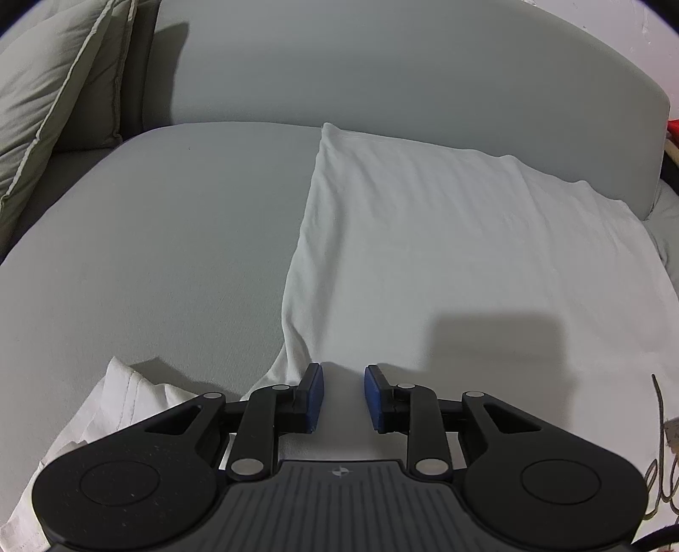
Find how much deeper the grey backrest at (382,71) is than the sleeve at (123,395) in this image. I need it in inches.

~8.4 inches.

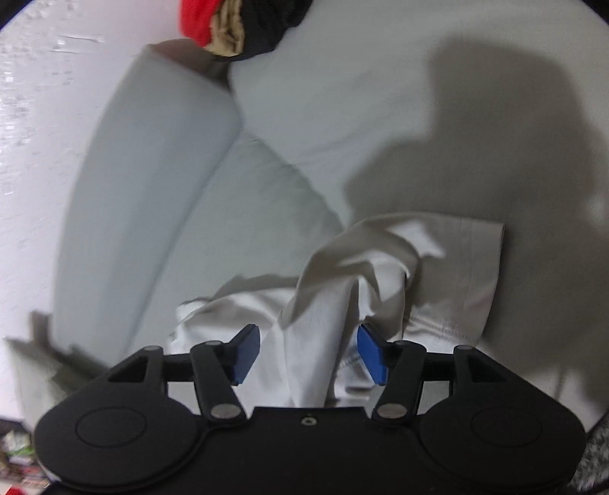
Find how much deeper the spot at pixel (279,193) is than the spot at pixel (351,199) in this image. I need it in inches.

~4.9 inches.

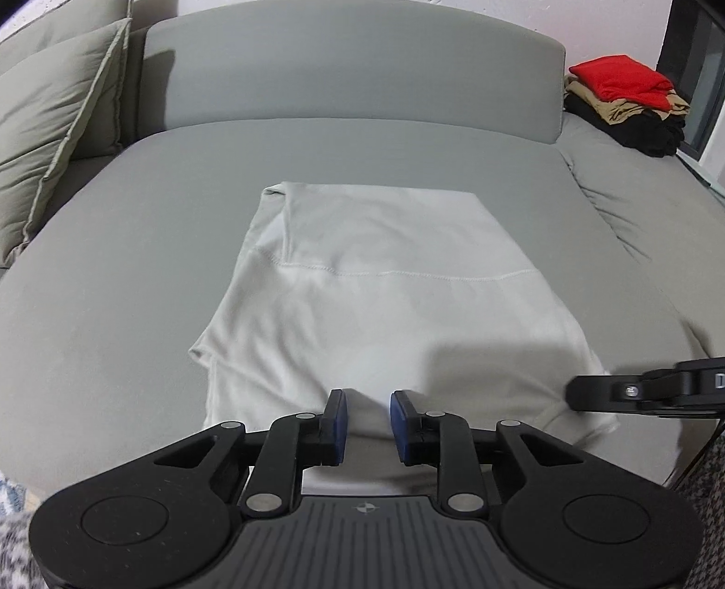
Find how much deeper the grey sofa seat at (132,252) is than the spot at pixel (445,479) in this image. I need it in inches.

~8.2 inches.

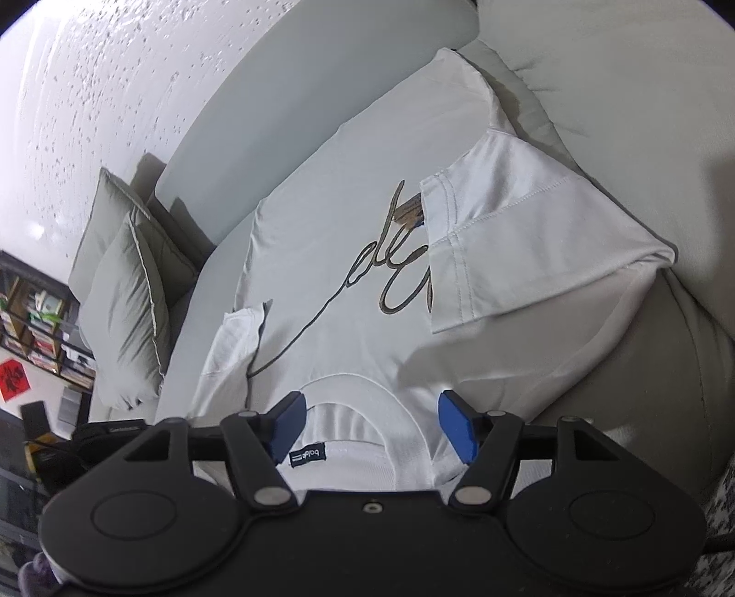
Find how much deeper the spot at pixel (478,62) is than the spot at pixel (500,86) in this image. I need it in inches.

~1.9 inches.

